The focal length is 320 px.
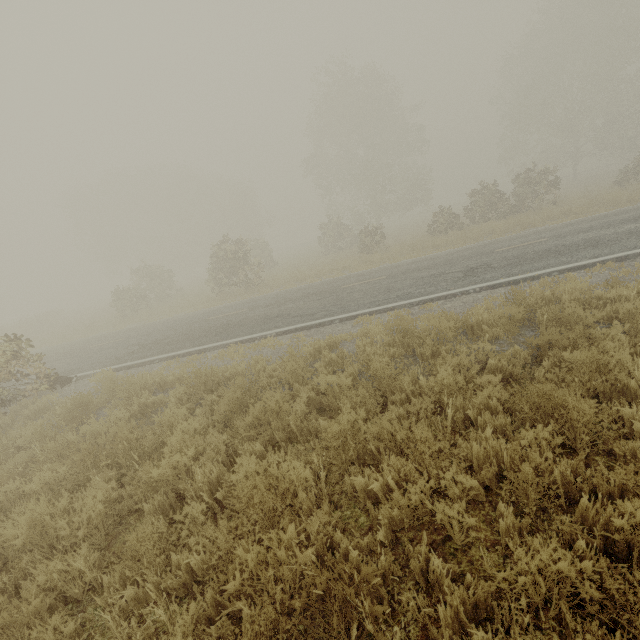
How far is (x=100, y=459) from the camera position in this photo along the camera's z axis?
480 cm

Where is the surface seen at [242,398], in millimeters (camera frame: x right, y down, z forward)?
(-1444, 1462, 5961)

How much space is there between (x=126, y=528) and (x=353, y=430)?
3.12 meters

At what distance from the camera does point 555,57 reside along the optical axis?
30.5 m

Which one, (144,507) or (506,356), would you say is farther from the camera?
(506,356)

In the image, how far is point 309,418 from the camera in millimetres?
4984

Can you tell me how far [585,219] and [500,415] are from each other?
1444cm

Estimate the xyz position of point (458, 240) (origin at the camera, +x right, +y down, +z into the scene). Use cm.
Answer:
(739, -424, 1708)

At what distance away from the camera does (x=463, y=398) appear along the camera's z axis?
14.4 ft

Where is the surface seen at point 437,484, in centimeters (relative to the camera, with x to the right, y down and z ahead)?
(122, 170, 331)

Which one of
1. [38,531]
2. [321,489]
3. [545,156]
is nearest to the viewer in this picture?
[321,489]

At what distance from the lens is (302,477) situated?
3395 millimetres

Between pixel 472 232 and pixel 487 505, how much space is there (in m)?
17.3

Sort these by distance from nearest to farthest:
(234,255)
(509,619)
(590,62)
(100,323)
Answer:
(509,619)
(234,255)
(100,323)
(590,62)

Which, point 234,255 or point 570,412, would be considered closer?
point 570,412

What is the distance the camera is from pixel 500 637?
6.63ft

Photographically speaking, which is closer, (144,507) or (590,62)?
(144,507)

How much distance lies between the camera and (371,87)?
1249 inches

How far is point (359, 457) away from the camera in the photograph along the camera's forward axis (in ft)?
13.3

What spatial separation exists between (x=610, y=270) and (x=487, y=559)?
8.22 m

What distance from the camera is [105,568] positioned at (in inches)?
140
